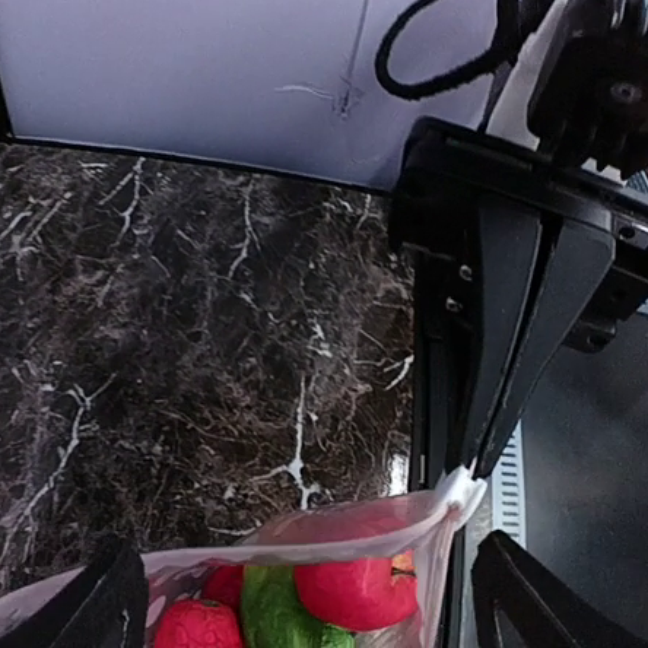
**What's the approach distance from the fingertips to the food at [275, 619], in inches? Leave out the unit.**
4.1

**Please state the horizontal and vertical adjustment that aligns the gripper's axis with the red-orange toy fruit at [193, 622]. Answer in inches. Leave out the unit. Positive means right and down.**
[-2.8, 8.3]

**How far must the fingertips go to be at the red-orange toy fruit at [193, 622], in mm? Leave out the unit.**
244

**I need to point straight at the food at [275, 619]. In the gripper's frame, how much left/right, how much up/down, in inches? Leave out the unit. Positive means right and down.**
[-0.7, 8.2]

